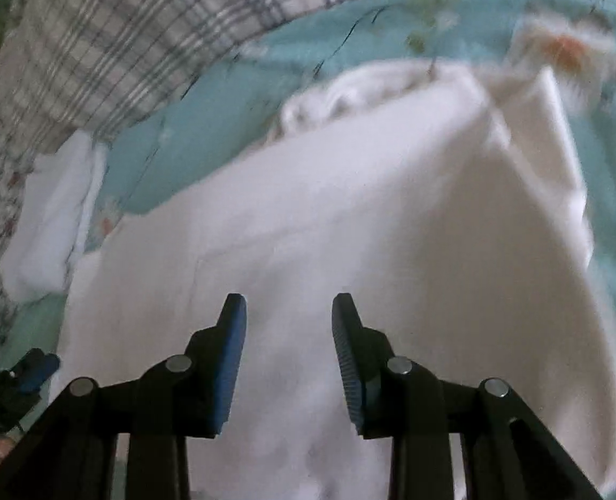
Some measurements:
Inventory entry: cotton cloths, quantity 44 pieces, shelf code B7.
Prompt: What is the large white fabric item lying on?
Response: It is lying on a teal fabric with a floral pattern.

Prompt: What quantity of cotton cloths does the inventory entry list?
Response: 44 pieces

Prompt: What is the Euclidean distance between pixel (x=416, y=116) and the smaller white cloth seen at (x=51, y=215) (cm)?
Response: roughly 59.9 centimetres

Prompt: What's the z-distance of pixel (x=416, y=116) from the camera (cm)?
Response: Roughly 19.6 centimetres.

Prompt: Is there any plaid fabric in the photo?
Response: Yes, there is plaid fabric in the top left.

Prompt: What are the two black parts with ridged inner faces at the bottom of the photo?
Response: They are the fingers of a gripper.

